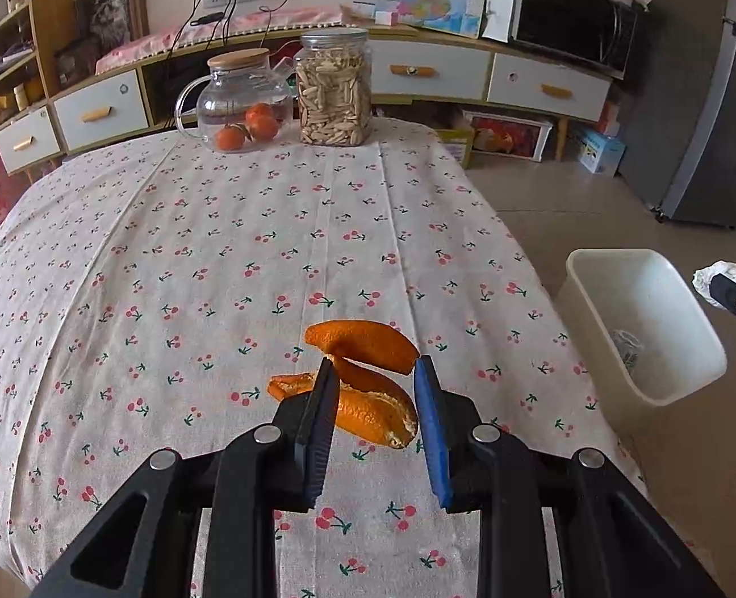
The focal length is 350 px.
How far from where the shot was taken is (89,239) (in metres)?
0.293

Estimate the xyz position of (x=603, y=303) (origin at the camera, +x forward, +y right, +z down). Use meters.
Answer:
(0.452, 0.363, 0.011)

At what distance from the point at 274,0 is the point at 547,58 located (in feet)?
2.955

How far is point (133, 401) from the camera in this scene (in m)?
0.192

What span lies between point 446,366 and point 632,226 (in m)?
1.078

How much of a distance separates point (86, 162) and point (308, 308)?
53.0 centimetres

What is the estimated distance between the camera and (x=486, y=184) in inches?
37.80

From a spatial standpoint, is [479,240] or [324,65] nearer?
[479,240]

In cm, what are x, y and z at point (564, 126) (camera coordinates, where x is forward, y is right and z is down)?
(99.7, 70.1, -61.1)

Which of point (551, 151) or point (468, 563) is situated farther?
point (551, 151)

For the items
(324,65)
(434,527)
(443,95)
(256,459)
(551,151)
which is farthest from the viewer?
(551,151)

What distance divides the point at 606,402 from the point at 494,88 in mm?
954

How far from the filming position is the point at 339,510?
16.0cm

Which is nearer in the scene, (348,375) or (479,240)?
(348,375)

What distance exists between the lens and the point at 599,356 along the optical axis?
1.012 feet

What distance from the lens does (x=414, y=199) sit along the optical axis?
0.343 meters

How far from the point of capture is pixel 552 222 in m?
0.861

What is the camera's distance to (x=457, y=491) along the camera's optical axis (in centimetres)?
6.2

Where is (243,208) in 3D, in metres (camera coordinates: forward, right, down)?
(0.330, -0.126, -0.090)

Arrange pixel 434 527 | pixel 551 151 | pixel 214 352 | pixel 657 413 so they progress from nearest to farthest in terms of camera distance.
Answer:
pixel 434 527
pixel 214 352
pixel 657 413
pixel 551 151

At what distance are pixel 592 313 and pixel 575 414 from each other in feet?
0.556

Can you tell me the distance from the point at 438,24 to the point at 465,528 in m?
1.205

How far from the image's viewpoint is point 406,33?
0.746m
